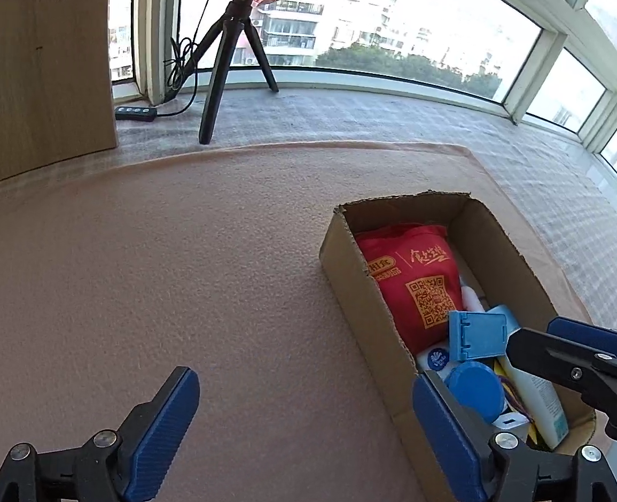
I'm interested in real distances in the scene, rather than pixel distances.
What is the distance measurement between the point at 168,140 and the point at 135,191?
0.099m

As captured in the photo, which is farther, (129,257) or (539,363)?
(129,257)

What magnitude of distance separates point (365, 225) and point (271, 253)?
3.33 inches

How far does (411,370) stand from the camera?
0.178 meters

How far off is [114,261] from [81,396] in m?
0.118

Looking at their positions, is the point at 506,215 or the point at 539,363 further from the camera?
the point at 506,215

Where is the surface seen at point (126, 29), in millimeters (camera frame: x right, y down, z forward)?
(-261, -333, 346)

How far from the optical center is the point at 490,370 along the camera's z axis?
199mm

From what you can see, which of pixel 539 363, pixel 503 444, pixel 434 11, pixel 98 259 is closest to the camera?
pixel 503 444

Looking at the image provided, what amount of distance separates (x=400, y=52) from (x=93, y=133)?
575mm

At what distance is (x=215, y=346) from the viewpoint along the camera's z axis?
224 mm

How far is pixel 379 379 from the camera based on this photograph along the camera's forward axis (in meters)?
0.220

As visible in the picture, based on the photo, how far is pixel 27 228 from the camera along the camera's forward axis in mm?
246

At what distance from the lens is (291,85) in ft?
1.699

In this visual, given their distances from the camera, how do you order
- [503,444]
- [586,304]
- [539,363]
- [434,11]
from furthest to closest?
1. [434,11]
2. [586,304]
3. [539,363]
4. [503,444]

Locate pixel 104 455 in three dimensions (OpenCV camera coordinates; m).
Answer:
(-0.049, 0.048, 0.056)

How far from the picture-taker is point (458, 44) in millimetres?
584

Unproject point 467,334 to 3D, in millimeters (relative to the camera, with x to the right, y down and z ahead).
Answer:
(116, 59, 215)

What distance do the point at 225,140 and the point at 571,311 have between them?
505 millimetres

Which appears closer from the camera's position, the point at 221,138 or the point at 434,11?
the point at 221,138

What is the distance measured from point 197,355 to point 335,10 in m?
0.574

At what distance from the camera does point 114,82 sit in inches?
16.02

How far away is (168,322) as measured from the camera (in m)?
0.227
